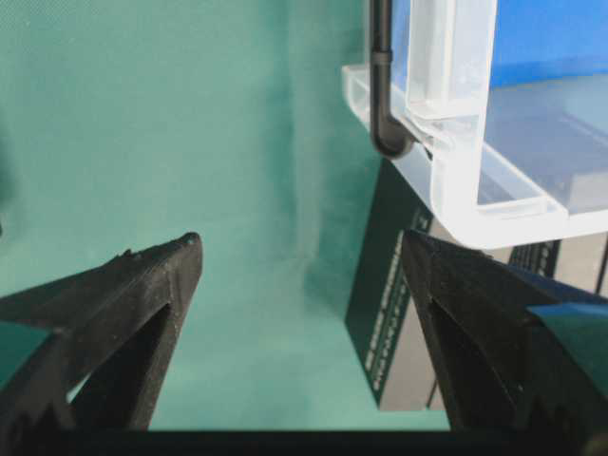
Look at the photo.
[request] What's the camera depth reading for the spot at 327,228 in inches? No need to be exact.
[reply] 16 in
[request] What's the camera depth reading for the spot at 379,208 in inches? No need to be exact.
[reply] 16 in
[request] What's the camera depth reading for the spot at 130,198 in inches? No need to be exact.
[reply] 15 in
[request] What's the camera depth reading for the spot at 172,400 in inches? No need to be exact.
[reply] 18 in
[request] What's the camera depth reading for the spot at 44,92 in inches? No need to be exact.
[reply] 13 in
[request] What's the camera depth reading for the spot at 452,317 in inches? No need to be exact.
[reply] 5 in
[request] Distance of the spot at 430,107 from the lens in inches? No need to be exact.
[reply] 9 in
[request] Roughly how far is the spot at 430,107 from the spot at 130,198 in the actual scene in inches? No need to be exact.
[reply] 9 in
